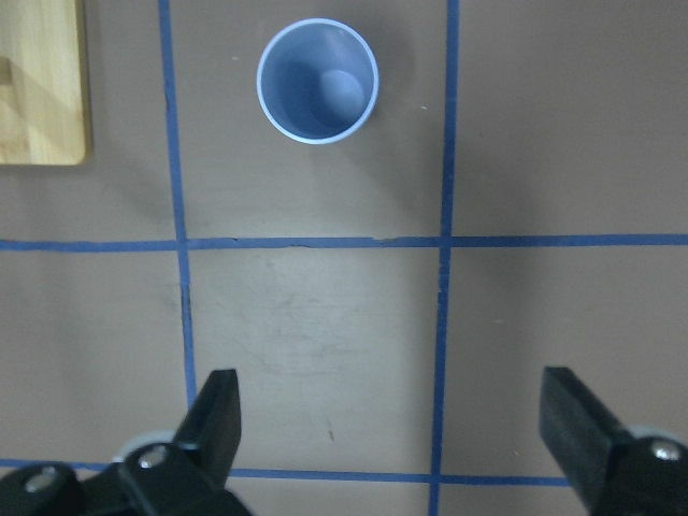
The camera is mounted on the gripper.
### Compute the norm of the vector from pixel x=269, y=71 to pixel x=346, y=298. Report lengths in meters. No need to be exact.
0.21 metres.

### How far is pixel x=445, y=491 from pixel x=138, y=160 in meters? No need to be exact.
0.43 metres.

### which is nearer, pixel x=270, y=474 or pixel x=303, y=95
Pixel x=303, y=95.

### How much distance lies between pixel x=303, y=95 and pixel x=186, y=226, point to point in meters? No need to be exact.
0.16 metres.

